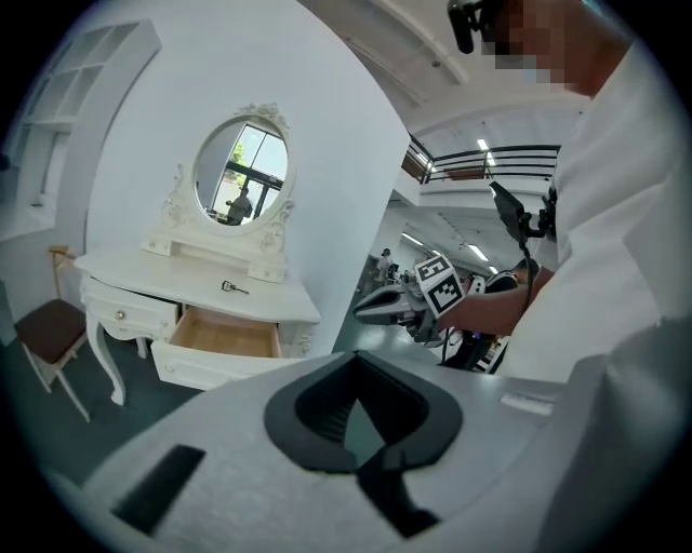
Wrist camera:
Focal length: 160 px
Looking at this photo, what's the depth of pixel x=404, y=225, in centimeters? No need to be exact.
about 498 centimeters
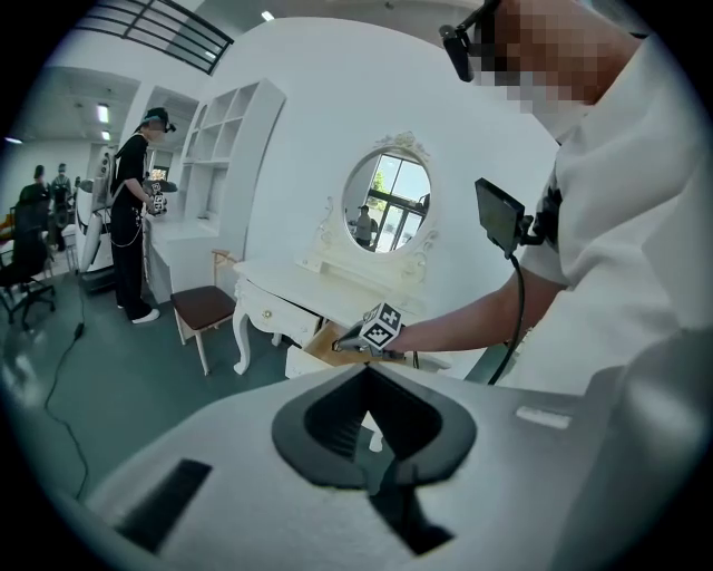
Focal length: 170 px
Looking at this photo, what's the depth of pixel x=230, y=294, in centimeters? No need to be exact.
about 108 centimeters
